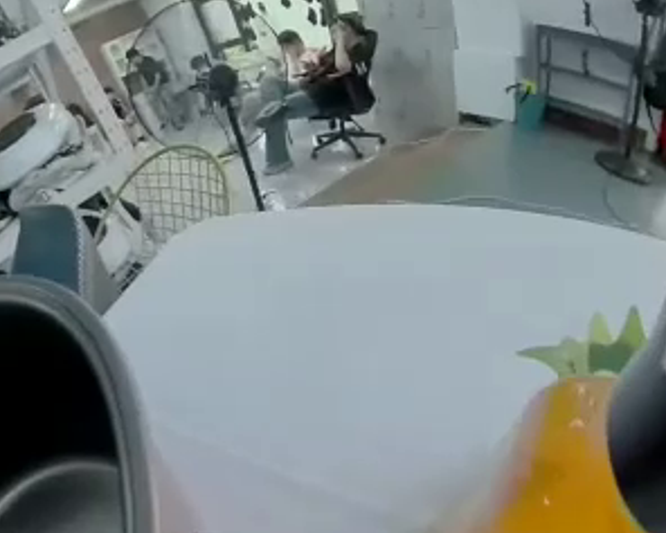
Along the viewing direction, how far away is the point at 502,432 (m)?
0.211 meters, roughly.
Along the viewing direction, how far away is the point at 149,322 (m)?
0.322 meters, roughly.
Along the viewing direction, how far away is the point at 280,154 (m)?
3.202 meters, roughly.
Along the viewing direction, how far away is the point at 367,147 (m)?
3.338 meters, roughly.
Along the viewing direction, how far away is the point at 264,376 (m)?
0.256 meters, roughly.
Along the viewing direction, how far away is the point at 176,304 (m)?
0.338 meters, roughly.
